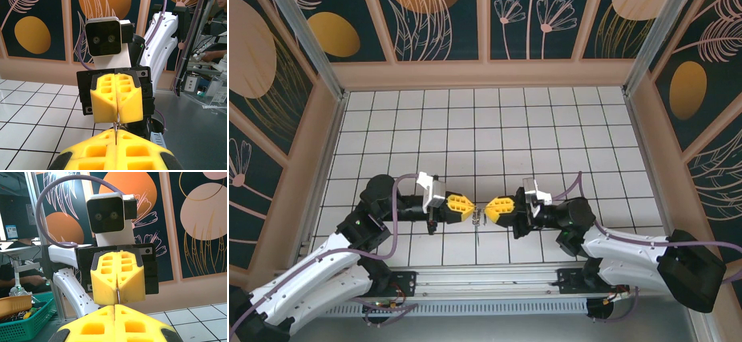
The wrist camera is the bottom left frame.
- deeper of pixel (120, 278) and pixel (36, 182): Pixel (36, 182).
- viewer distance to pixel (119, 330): 6.2 cm.
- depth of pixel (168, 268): 70.4 cm.
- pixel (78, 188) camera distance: 68.5 cm.
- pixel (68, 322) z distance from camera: 69.1 cm.
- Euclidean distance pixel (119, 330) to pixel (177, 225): 70.8 cm.
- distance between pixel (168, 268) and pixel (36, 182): 74.5 cm.
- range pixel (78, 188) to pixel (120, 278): 67.7 cm.
